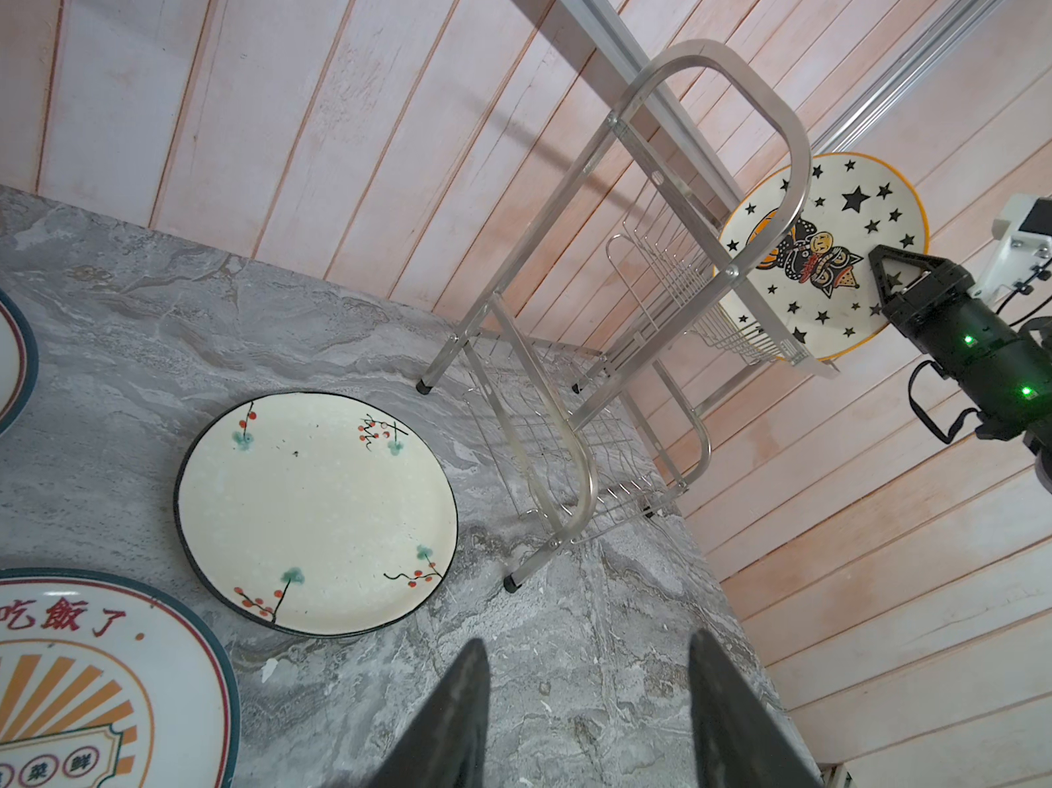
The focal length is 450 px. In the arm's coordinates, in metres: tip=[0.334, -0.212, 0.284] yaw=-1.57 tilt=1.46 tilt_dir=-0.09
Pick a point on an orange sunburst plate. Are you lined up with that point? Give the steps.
Orange sunburst plate: pixel (69, 687)
Where the gripper would land if it went straight down: below the picture
Error right in the picture ≈ -0.107 m
Error up in the picture ≈ 0.058 m
Picture right, in the arm's axes = (cos(yaw), sin(yaw)) = (cos(-1.57), sin(-1.57)) = (0.001, -1.000)
Picture up, in the arm's axes = (-sin(yaw), cos(yaw)) = (1.000, 0.001)
Move = error right * picture right + error up * picture up = -0.107 * (0.001, -1.000) + 0.058 * (1.000, 0.001) = (0.058, 0.107) m
Target = tip + move = (0.334, -0.212) + (0.058, 0.107) = (0.392, -0.105) m
Length of the move = sqrt(0.058^2 + 0.107^2) = 0.122 m
Lined up (within 0.02 m)? 0.122 >= 0.02, so no
